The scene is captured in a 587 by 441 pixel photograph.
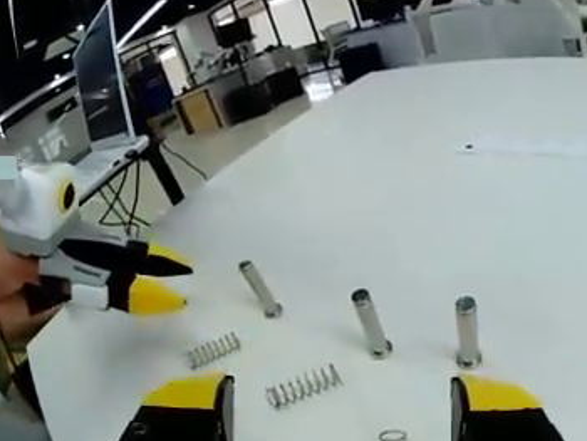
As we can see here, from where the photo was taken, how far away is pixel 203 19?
18.443ft

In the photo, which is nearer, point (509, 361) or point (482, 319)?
point (509, 361)

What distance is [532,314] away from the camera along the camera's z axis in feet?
0.65

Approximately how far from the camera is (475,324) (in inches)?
6.70

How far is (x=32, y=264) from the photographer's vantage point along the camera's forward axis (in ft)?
0.79

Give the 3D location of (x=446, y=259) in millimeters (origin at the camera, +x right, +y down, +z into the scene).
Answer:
(130, 33, 281)

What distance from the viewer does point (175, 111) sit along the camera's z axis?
17.972 feet

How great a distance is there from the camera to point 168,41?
5599 mm

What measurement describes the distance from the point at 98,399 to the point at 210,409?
0.994 ft

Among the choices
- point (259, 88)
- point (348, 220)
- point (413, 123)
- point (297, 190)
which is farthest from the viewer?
point (259, 88)

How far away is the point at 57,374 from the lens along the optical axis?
34.5cm

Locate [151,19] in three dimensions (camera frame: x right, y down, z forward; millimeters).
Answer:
(-2641, -3571, 5290)

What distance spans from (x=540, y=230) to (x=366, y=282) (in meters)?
0.17

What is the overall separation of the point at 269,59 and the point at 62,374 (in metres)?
5.66

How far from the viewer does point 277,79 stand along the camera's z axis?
5.08 m

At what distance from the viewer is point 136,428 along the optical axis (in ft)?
0.23

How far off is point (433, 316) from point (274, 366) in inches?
4.96

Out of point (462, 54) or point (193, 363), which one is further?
point (462, 54)

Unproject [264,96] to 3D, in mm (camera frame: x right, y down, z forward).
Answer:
(-457, -1811, 4984)

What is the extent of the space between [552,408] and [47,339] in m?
0.60

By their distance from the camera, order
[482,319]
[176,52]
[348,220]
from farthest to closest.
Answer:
1. [176,52]
2. [348,220]
3. [482,319]

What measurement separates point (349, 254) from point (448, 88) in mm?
552

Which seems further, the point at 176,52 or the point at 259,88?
the point at 176,52
